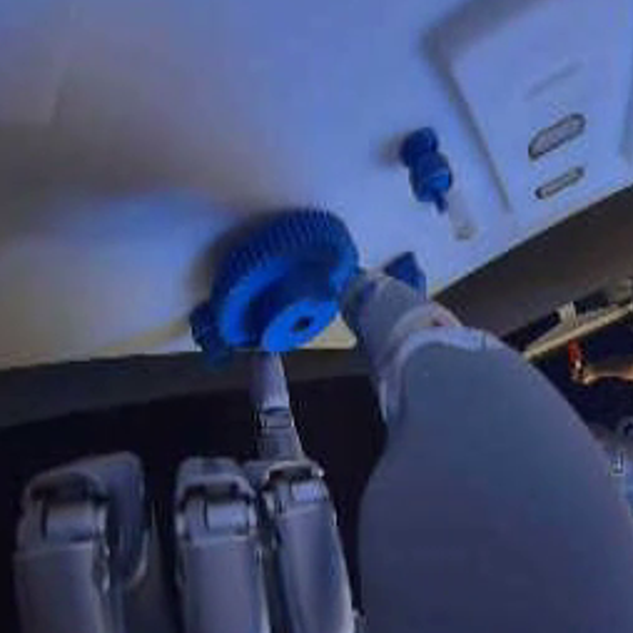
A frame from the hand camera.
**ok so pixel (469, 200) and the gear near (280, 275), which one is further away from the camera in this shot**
pixel (469, 200)

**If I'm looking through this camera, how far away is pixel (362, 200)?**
127 mm

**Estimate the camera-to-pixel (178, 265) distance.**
121 mm

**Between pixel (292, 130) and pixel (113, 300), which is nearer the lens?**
pixel (292, 130)

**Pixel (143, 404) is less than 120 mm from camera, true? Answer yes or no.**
no

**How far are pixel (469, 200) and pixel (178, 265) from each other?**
124 mm

